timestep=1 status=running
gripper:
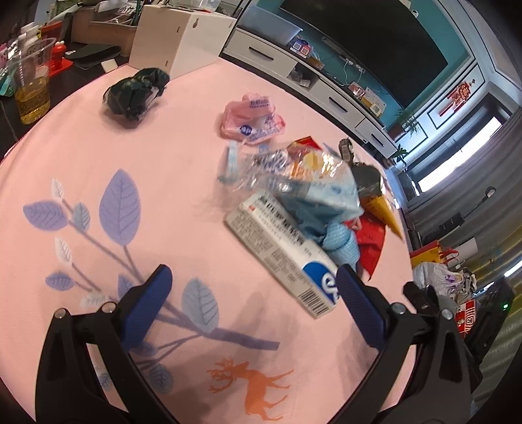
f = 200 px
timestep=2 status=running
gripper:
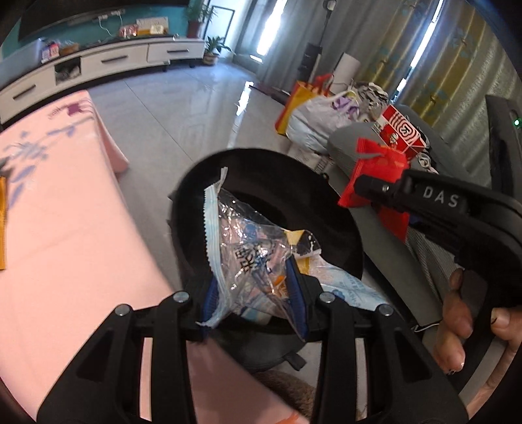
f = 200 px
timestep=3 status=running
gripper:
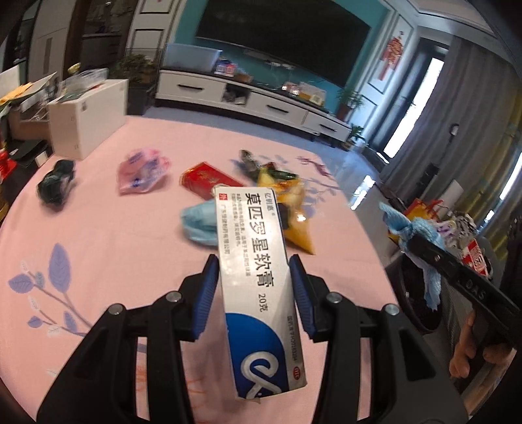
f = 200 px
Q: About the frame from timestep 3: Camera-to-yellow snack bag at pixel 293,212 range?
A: Approx. 27.3 cm
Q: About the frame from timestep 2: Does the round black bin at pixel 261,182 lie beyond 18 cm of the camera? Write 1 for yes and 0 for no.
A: 1
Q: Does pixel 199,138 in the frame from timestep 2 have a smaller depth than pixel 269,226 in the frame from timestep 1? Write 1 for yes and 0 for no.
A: 0
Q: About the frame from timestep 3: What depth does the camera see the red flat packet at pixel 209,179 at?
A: Approx. 31.2 cm
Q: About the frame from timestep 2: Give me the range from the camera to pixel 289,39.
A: Approx. 143.3 cm
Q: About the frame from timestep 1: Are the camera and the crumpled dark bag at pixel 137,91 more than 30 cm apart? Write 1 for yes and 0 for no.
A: 0
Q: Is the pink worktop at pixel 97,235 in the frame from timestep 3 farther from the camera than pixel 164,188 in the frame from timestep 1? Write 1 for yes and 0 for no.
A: 1
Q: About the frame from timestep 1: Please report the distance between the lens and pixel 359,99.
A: Approx. 162.3 cm
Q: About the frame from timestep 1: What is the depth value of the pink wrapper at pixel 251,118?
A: Approx. 22.6 cm
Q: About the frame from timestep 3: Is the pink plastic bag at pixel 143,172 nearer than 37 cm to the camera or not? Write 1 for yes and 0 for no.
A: 1
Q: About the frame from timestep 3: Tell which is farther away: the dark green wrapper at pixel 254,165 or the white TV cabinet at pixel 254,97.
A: The white TV cabinet
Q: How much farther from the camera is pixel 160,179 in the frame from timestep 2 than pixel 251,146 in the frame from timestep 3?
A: 21.7 cm
